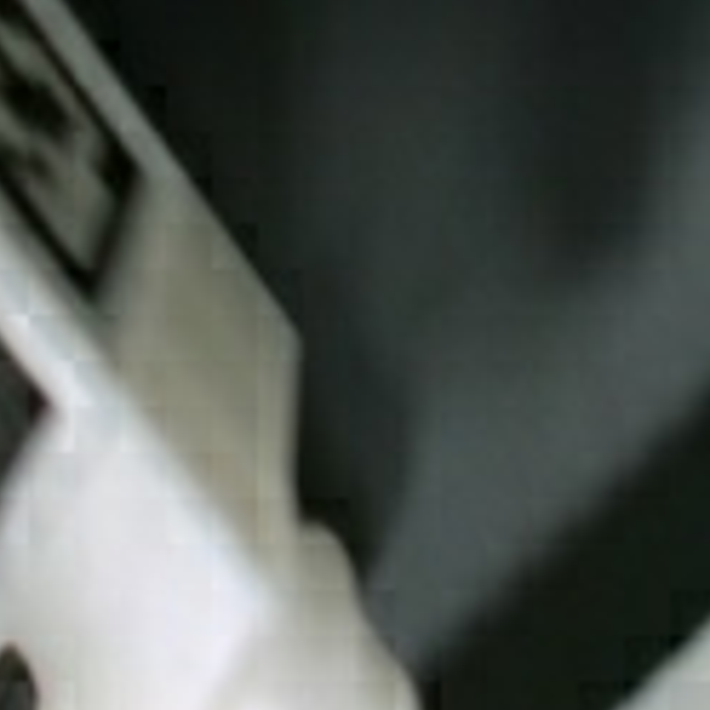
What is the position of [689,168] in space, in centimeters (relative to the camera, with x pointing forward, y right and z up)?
(10.3, 3.8, 1.2)

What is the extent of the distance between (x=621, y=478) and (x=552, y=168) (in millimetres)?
26

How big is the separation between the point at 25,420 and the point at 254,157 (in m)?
0.03

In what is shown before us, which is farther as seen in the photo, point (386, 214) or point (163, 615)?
point (386, 214)

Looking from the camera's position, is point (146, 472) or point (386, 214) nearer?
point (146, 472)

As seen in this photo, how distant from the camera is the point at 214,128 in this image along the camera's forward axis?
0.10 m

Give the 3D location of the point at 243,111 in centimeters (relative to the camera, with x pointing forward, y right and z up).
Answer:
(10.0, -1.2, 1.5)

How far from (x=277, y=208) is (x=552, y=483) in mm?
40

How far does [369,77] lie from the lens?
99 millimetres

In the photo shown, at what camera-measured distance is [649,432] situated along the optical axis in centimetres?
11.2

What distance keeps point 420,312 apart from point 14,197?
0.05 m

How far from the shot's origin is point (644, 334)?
109 millimetres

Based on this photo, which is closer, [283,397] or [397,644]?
[283,397]

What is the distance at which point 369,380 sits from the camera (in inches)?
4.31

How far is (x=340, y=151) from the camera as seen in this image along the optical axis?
102 millimetres

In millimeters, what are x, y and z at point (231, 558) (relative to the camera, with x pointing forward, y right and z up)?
(82, -11, -10)

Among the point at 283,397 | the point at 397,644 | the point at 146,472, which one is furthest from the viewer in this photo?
the point at 397,644

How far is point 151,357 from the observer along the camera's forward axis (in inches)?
3.27

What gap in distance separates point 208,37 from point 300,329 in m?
0.02

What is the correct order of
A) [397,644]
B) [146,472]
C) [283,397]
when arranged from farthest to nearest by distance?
[397,644] > [283,397] > [146,472]

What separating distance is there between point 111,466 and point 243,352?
21mm

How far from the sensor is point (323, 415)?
4.35 inches

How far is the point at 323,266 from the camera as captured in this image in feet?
0.34
